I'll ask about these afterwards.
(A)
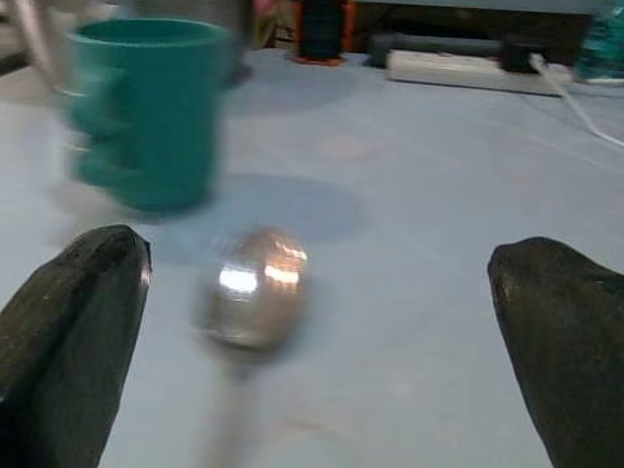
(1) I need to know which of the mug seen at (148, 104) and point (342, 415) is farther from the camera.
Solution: The mug seen at (148, 104) is further.
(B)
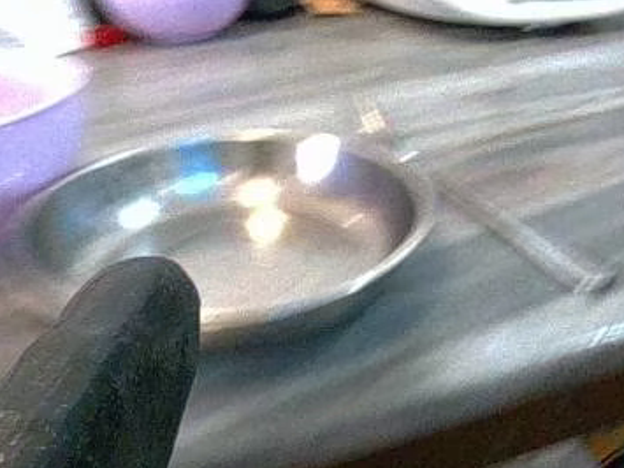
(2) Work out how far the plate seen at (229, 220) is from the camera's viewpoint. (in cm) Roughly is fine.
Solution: Roughly 33 centimetres.
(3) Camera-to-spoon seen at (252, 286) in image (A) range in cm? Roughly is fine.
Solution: I'd say 21 centimetres.
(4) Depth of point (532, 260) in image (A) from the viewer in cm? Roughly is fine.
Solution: 9 centimetres.
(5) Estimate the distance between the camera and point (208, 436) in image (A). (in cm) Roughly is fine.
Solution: I'd say 17 centimetres.
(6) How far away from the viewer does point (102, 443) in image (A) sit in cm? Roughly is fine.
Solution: It's about 8 centimetres away.
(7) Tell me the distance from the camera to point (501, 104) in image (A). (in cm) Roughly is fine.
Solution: 54 centimetres.
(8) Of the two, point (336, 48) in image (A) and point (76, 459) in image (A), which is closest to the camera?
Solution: Point (76, 459) in image (A) is the nearer one.
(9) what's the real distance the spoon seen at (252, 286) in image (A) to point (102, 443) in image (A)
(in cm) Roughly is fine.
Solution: Approximately 13 centimetres.
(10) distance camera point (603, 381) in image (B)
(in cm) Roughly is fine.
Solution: I'd say 26 centimetres.
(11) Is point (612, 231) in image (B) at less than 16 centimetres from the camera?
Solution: No.
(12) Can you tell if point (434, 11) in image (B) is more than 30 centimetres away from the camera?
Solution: Yes.
